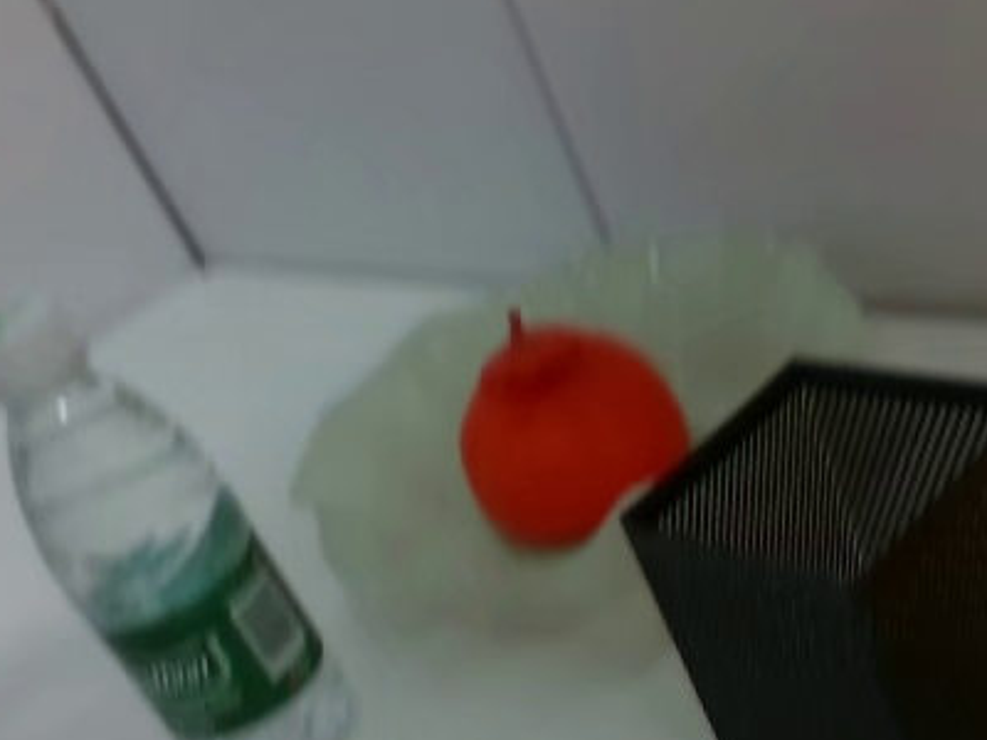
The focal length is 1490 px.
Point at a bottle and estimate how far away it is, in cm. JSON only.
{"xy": [139, 529], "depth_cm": 45.3}
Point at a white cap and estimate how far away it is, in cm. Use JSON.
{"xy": [23, 346], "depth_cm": 42.7}
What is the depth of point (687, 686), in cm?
46.7
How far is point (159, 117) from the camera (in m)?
0.924
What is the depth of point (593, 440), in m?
0.534
